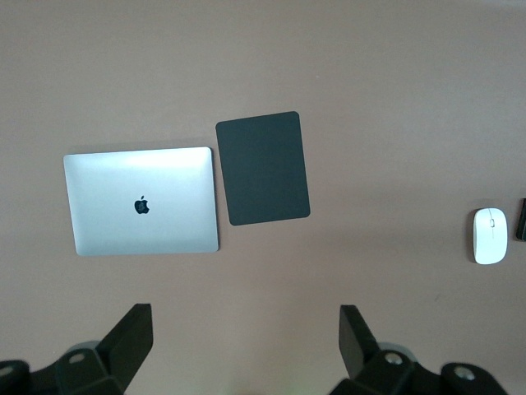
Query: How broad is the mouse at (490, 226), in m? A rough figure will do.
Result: Just about 0.06 meters.
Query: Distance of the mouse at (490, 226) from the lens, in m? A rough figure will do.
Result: The mouse at (490, 226) sits about 0.60 meters away.
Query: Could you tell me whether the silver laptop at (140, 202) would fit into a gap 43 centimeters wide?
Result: Yep.
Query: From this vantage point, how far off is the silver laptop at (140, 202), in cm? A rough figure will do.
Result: 64 centimeters.
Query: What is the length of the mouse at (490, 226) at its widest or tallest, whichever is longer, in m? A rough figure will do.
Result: Around 0.11 meters, longest side.
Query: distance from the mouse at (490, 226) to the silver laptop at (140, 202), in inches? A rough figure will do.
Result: Best guess: 27 inches.
